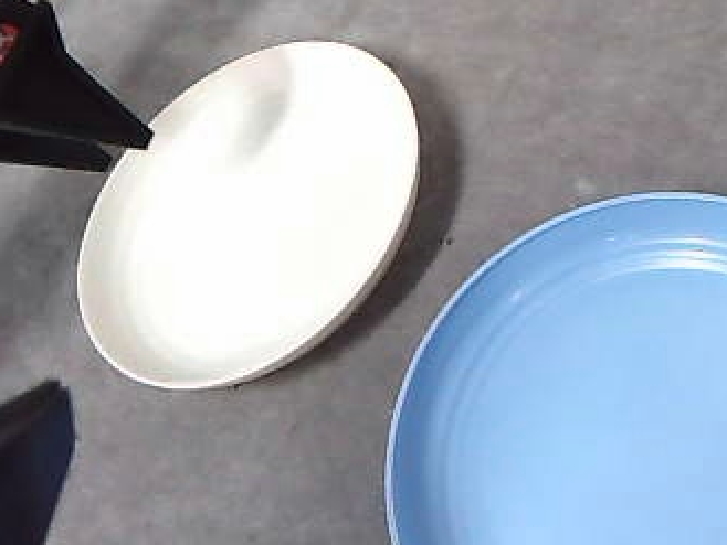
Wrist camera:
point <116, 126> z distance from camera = 50 cm.
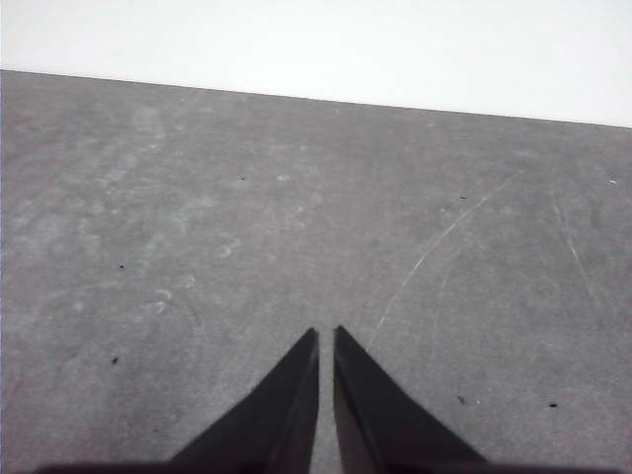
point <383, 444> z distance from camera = 7 cm.
